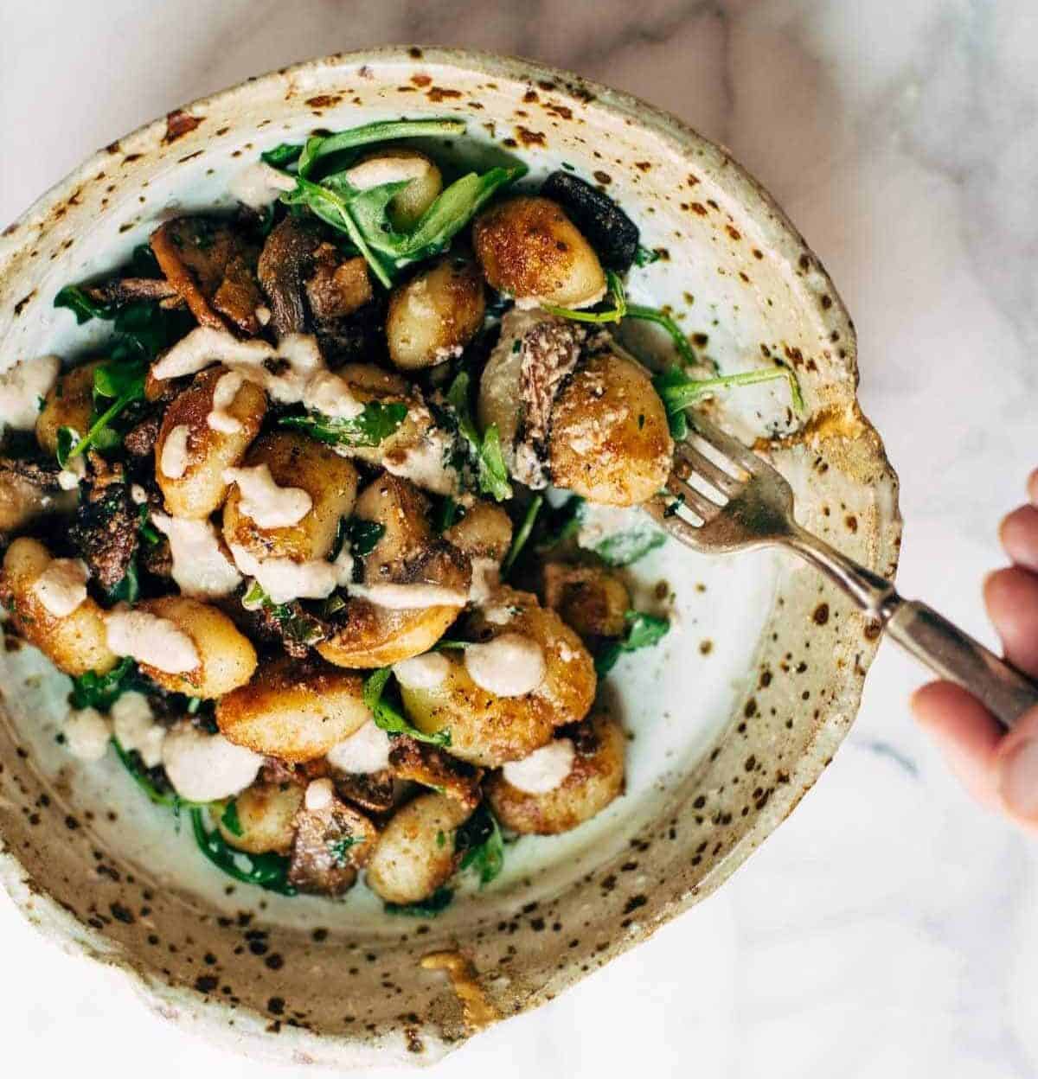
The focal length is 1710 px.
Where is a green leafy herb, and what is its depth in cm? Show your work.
Position in the image: (376, 219)
Opposite edges: (286, 204), (526, 169)
Apparent size = sqrt((526 - 286)^2 + (204 - 169)^2) = 243 px
Physical size: about 5.0 cm
Distance from the camera = focal length * physical size / apparent size = 1710 * 5.0 / 243 = 35.2 cm
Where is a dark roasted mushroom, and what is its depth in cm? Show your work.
Position in the image: (210, 271)
Opposite edges: (170, 221), (258, 331)
Apparent size = sqrt((258 - 170)^2 + (331 - 221)^2) = 141 px
Physical size: about 2.9 cm
Distance from the camera = focal length * physical size / apparent size = 1710 * 2.9 / 141 = 35.2 cm
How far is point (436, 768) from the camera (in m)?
0.37
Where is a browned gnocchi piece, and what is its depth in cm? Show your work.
Position in the image: (506, 716)
Opposite edges: (426, 733), (575, 635)
Apparent size = sqrt((575 - 426)^2 + (733 - 635)^2) = 178 px
Physical size: about 3.8 cm
Distance from the camera = focal length * physical size / apparent size = 1710 * 3.8 / 178 = 36.5 cm
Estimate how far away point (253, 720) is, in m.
0.35
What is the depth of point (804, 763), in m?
0.34
